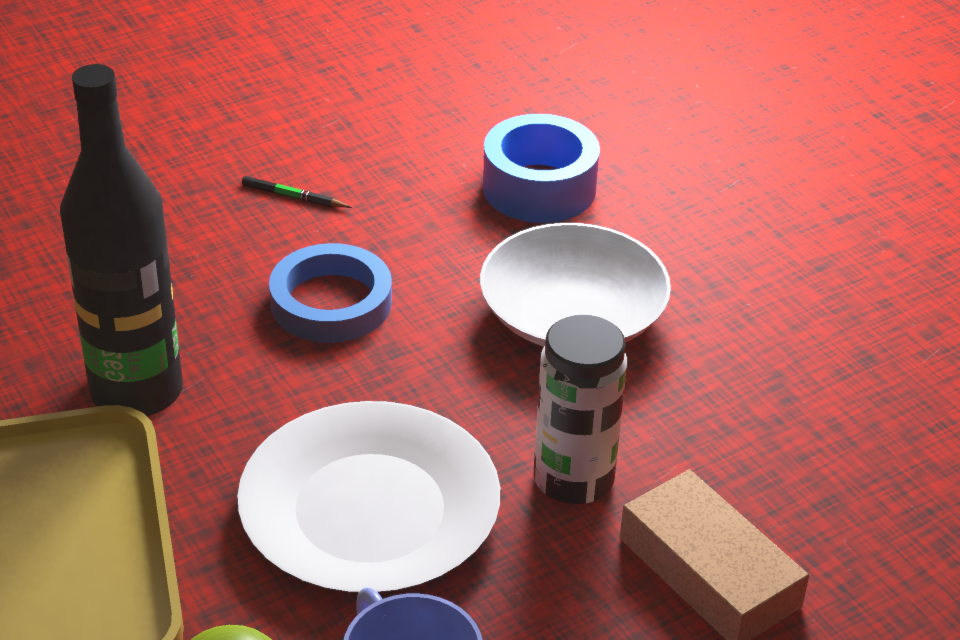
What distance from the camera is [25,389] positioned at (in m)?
1.448

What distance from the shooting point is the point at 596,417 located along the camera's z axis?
1.301 m

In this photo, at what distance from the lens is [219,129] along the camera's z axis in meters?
1.735

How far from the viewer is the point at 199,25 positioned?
187.9 cm

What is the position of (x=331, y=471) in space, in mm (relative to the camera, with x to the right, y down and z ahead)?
(-116, 118, 1381)

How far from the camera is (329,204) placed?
1.639 meters

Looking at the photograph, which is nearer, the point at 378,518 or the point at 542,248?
the point at 378,518

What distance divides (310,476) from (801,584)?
15.09 inches

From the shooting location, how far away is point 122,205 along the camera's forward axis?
1.301 meters

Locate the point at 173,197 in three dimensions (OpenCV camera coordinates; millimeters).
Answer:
(-285, -114, 1650)

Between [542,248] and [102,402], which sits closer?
[102,402]

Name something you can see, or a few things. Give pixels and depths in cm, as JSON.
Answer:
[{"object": "bottle", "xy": [118, 260], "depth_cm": 132.1}, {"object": "pencil", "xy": [292, 192], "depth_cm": 164.7}]

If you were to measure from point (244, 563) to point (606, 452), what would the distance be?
11.11 inches

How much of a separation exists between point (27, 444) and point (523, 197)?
1.643ft

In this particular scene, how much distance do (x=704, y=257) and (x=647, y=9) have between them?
1.412 feet

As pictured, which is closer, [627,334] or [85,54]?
[627,334]

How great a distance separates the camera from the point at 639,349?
1.505 m

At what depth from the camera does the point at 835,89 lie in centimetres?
181.7
